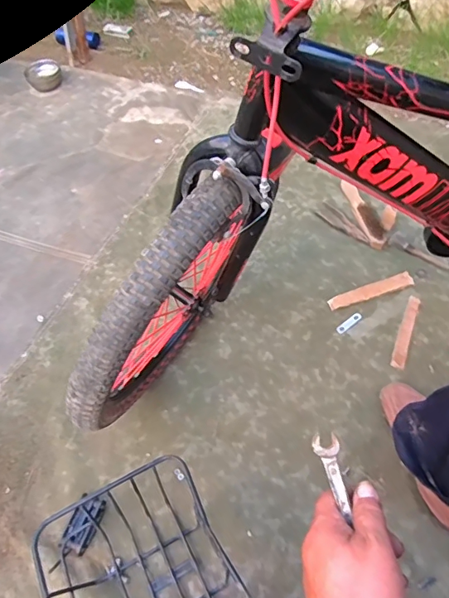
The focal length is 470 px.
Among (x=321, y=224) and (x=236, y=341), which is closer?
(x=236, y=341)

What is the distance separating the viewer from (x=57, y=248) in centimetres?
115.8

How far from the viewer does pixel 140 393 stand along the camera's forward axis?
2.822ft

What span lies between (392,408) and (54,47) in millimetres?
1770

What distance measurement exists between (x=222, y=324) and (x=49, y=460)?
424mm

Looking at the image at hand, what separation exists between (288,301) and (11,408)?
23.96 inches

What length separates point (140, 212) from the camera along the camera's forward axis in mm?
1224

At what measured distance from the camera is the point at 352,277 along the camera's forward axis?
105.7 centimetres

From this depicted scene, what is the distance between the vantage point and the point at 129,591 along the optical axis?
71.3 cm

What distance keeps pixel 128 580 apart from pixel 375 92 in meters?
0.759

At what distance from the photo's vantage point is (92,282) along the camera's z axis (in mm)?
1099

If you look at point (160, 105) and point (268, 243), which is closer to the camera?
point (268, 243)

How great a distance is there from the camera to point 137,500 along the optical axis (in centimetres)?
78.2

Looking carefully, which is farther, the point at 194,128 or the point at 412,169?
the point at 194,128

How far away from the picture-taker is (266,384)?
915 millimetres

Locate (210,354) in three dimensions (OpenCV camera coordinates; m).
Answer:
(-0.030, 0.114, 0.963)

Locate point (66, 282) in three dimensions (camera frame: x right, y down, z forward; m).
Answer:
(-0.375, -0.038, 1.104)

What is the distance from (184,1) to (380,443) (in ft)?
6.335

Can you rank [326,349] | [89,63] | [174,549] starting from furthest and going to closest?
[89,63] → [326,349] → [174,549]

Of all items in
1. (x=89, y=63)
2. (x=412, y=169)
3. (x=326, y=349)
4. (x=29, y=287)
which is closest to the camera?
(x=412, y=169)

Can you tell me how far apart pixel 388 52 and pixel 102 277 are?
133.2cm

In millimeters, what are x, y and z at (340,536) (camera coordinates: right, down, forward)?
(84, 172, 336)

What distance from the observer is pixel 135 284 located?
51.6 centimetres
